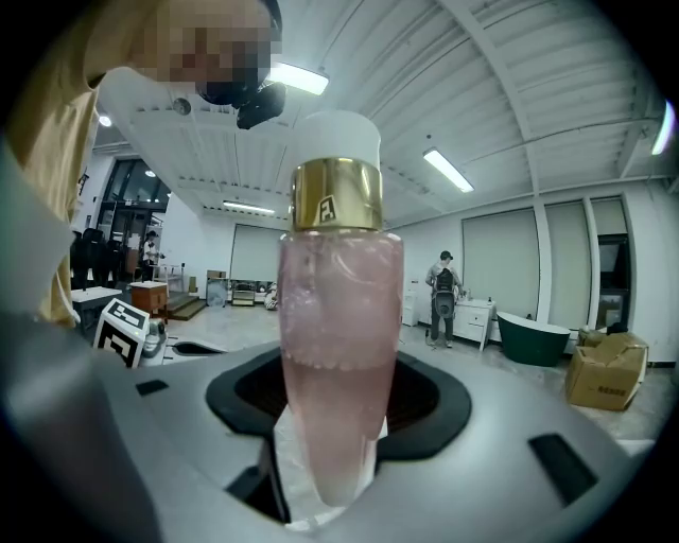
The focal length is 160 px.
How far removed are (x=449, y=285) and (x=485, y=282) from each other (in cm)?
101.3

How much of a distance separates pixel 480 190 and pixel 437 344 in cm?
286.8

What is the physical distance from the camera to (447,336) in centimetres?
234.1

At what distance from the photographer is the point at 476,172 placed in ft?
5.858

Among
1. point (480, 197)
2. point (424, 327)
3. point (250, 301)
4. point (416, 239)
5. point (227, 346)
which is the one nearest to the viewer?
point (227, 346)

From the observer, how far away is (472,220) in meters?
2.688

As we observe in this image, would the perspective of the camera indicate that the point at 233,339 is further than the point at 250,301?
No

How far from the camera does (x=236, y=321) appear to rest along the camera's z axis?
9.842ft

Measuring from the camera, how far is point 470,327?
7.296 ft

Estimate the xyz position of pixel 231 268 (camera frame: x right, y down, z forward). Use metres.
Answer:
(-3.405, 0.062, 4.516)

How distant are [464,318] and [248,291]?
551.1 centimetres

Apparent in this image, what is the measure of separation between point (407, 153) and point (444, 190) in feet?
4.025

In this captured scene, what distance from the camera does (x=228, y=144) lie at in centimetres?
166.6

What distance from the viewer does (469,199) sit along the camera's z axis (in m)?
2.546

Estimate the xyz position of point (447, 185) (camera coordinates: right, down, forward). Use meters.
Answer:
(1.874, -1.431, 2.321)

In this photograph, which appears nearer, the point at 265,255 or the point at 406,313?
the point at 406,313

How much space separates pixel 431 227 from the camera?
138.59 inches
